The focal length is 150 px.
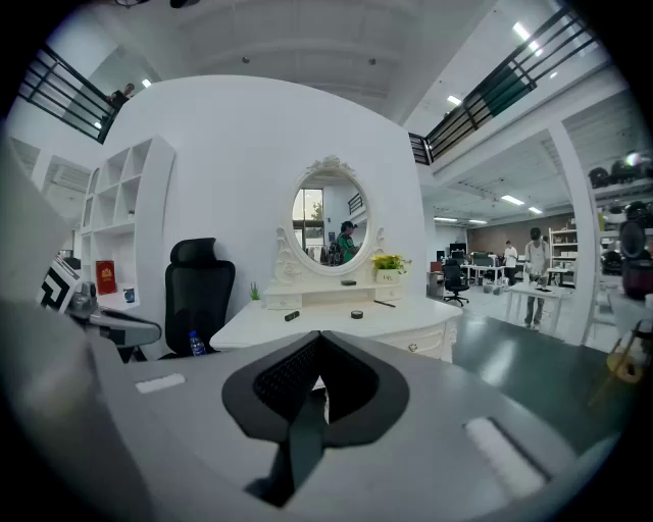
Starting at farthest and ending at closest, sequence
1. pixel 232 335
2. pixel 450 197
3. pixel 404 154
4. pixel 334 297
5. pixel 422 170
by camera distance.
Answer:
pixel 450 197 > pixel 422 170 > pixel 404 154 > pixel 334 297 > pixel 232 335

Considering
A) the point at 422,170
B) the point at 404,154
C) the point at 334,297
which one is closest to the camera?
the point at 334,297

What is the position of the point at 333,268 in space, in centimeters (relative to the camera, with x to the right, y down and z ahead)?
(5.0, 6.1, 84.6)

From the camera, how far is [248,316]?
0.608 meters

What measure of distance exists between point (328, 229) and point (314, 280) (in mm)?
312

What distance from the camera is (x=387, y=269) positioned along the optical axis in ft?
2.530

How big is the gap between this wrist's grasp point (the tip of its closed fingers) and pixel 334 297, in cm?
75.9

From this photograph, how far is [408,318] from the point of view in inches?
21.11

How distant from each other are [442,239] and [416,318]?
14.271 feet

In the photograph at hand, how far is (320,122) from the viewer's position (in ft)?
2.929

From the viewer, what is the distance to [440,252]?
3614 millimetres

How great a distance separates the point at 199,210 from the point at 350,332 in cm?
114.8

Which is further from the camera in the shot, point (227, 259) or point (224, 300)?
point (227, 259)

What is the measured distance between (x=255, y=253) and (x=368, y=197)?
2.499 ft

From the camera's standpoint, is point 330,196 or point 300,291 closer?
point 300,291

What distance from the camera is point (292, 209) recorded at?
81.8 cm

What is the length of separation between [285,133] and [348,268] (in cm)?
100.3

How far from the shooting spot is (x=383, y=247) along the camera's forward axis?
34.89 inches

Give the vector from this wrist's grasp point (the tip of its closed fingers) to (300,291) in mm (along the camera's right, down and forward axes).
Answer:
(-105, 106, 610)

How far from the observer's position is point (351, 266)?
858 mm

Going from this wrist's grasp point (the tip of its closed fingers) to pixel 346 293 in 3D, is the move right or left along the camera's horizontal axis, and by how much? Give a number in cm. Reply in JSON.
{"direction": "right", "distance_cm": 13.3}

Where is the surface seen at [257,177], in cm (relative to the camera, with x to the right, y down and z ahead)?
(-42.4, -51.1, 88.0)

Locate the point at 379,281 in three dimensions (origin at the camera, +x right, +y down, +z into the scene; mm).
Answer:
(298, 132, 806)

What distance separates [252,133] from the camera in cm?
85.7

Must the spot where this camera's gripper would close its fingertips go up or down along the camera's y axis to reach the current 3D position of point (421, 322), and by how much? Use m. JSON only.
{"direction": "down", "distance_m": 0.187}

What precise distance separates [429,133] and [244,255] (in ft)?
13.525

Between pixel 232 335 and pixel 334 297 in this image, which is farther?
pixel 334 297
